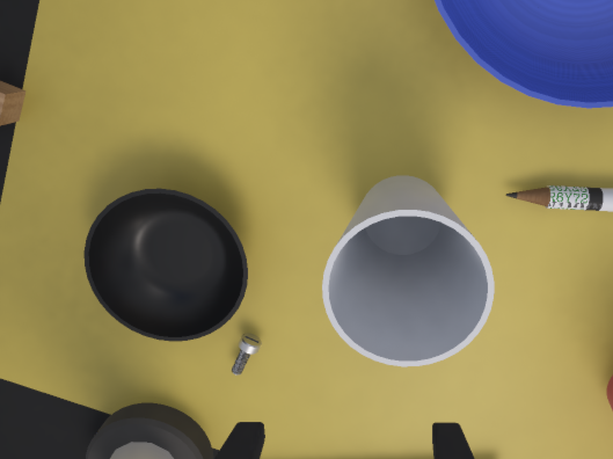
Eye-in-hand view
Query: Distance and direction, both horizontal and vertical, from the gripper's aim to the bowl at (x=589, y=1)?
Result: 5 in to the right and 4 in up
Query: closest to fingertips? the cup at (x=407, y=277) / the bowl at (x=166, y=264)
Result: The cup
Query: Please check if the fingers are aligned to point (x=297, y=175) within 1 in.
Result: No
Query: Where along the depth axis is the bowl at (x=589, y=1), counting from the camera?
Result: 13 in
Query: Measure the sideways offset of the bolt from the jaws.
Result: 3 in to the left
Query: What's the depth of the bolt in this frame?
Result: 15 in
Query: Suppose you drive the end effector forward by 18 in. Would you still come up short of point (x=297, y=175)?
Result: No
